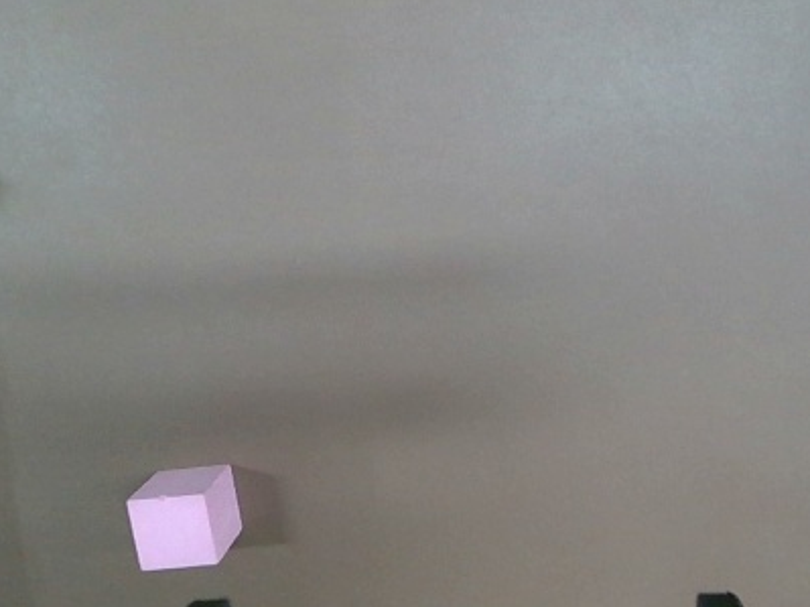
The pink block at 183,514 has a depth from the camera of 59.0 cm.
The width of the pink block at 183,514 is 8.0 cm.
